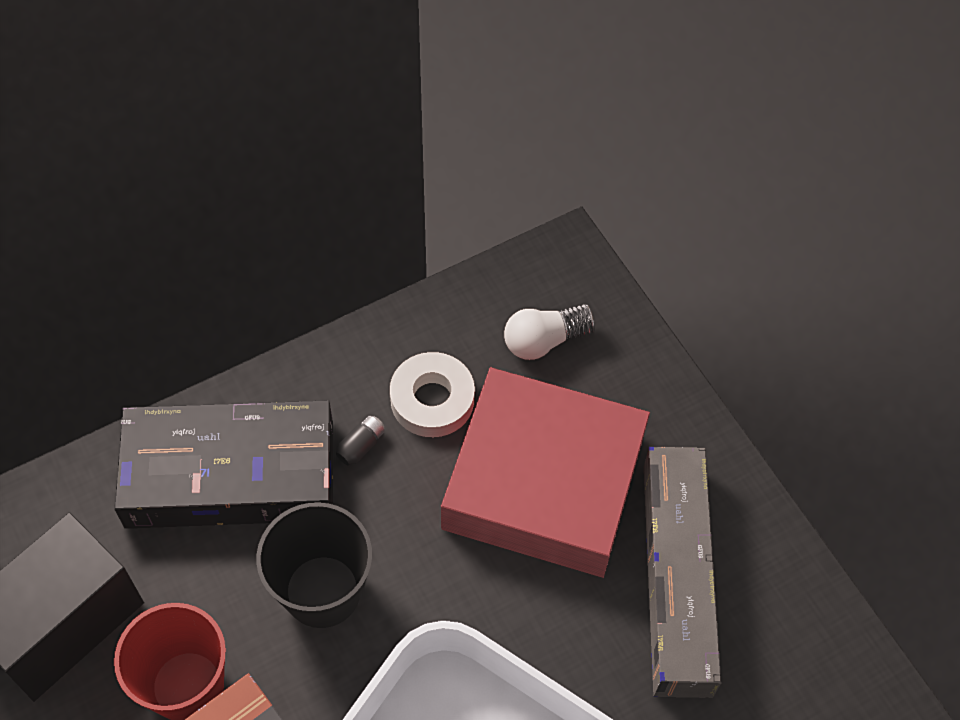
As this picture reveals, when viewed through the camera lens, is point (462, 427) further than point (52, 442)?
No

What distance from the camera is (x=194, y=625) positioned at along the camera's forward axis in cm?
102.8

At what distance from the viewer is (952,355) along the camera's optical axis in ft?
6.882

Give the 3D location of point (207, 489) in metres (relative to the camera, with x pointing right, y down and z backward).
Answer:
(-0.211, 0.100, -1.093)

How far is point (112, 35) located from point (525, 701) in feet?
2.313

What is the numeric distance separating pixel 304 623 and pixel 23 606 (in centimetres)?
20.5

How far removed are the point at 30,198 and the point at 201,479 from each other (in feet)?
1.522

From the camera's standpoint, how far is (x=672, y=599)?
1.056 meters

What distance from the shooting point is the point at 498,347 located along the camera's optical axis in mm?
1205

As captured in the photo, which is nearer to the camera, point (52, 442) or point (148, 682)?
point (148, 682)

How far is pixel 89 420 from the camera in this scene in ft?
5.873

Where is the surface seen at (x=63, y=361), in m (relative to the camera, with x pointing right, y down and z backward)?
(-0.489, 0.002, -1.659)

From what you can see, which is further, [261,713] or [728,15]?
[728,15]

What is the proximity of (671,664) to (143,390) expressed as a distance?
97.2 cm

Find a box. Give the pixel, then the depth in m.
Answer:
(60,604), 1.007 m

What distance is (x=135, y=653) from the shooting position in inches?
40.08

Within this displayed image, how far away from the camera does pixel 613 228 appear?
2198 mm

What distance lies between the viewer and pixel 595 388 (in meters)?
1.187
